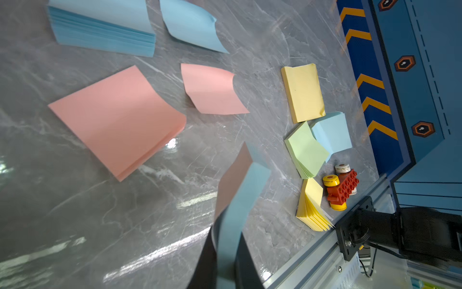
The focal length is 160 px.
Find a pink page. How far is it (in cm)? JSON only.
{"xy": [117, 115], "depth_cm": 14.6}
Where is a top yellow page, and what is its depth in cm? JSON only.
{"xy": [300, 79], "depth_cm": 32.2}
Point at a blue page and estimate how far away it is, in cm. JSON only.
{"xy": [190, 23], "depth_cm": 21.2}
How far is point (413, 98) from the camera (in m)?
0.500
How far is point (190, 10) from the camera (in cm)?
21.1
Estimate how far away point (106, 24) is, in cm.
13.8
